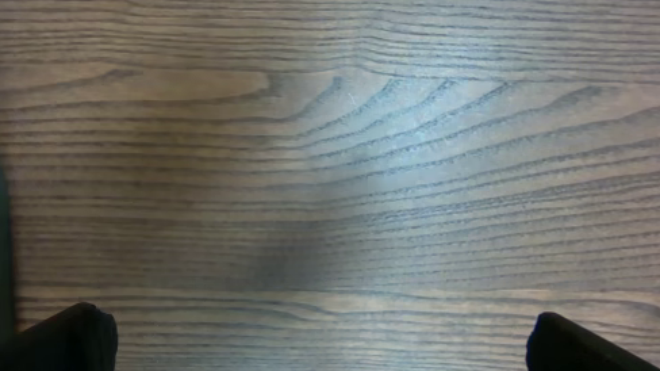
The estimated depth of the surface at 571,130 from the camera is 10.0 in.
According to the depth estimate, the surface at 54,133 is 9.3 in from the camera.
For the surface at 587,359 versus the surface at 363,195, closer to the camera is the surface at 587,359.
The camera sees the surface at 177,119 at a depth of 9.4 in.
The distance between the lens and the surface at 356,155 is 9.7 in.
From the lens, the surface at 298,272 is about 10.0 in away.
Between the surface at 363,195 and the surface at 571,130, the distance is 4.9 in.
